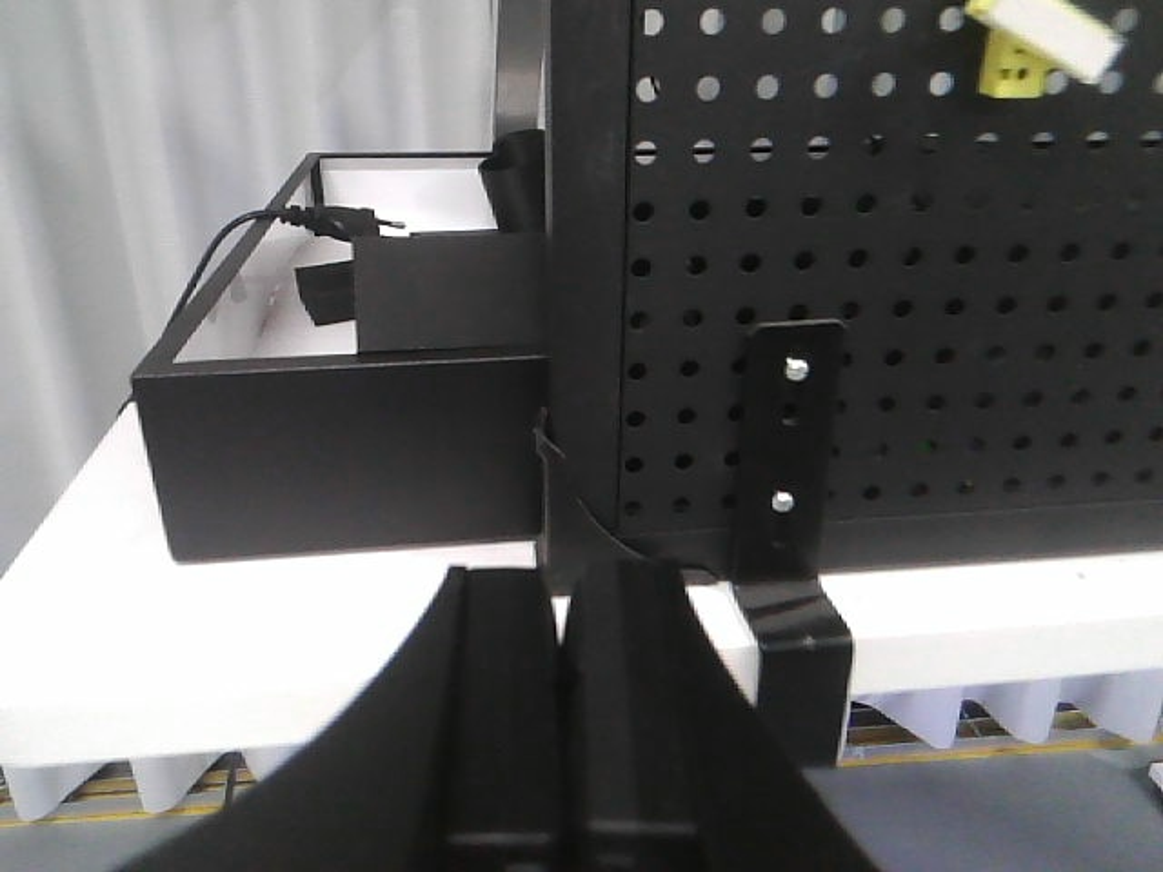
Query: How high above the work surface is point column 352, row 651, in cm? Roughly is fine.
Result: 0 cm.
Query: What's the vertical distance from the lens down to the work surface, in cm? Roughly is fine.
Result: 21 cm.
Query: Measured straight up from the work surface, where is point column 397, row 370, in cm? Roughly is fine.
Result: 7 cm.
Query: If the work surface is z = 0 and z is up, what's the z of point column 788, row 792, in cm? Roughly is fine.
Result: 15 cm.
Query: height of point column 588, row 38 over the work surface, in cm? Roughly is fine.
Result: 17 cm.
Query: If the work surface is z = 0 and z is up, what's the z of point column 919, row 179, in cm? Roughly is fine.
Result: 14 cm.
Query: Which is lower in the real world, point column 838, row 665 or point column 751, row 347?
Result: Point column 838, row 665.
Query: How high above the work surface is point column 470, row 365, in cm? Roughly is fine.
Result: 7 cm.
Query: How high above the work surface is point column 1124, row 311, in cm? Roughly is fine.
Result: 9 cm.
